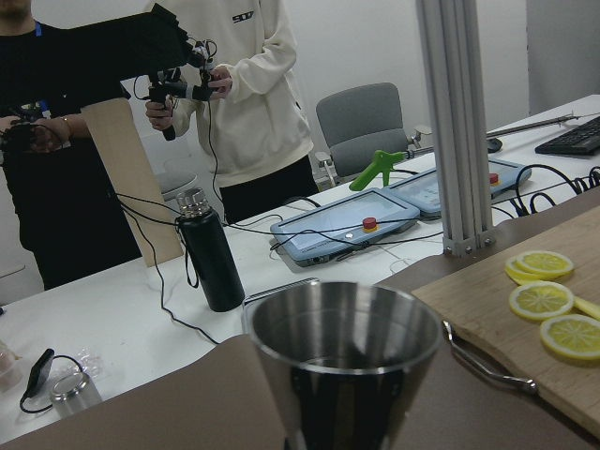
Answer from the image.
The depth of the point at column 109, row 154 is 97 centimetres.
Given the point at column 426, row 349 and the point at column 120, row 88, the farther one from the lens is the point at column 120, row 88.
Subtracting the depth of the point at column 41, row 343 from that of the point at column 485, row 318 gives -40 centimetres.
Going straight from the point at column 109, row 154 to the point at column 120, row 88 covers 14 centimetres.
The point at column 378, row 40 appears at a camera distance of 257 centimetres.
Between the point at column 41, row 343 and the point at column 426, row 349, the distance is 88 centimetres.
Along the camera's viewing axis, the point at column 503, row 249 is 58 centimetres out.
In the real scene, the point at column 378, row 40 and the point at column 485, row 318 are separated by 245 centimetres, point to point.
